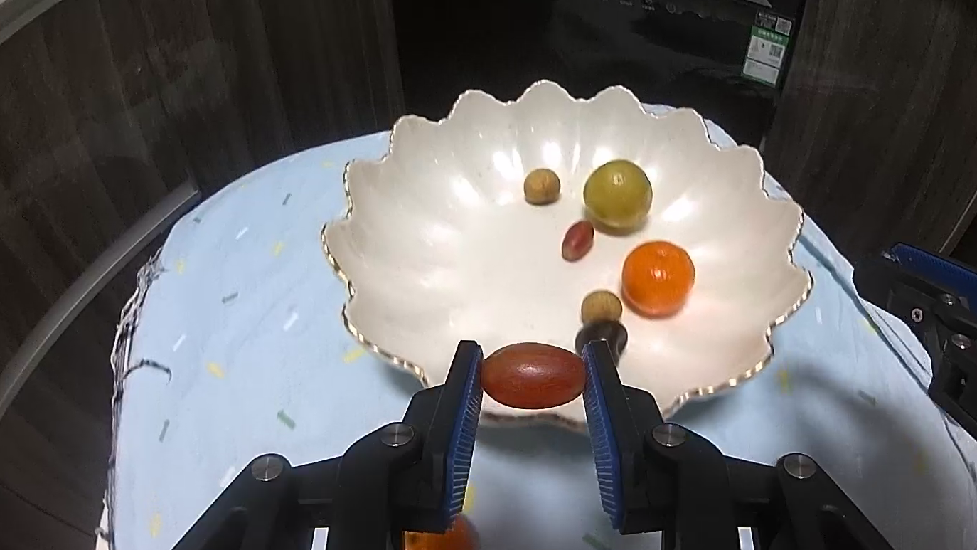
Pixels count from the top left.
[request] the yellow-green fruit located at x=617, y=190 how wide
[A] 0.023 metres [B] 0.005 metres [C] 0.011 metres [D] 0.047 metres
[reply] D
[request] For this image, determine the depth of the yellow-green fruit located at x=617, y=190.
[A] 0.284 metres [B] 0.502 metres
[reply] A
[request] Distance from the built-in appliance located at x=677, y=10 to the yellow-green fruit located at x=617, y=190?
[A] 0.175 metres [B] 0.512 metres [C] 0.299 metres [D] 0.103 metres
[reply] C
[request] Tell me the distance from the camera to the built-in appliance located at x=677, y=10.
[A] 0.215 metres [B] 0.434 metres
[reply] B
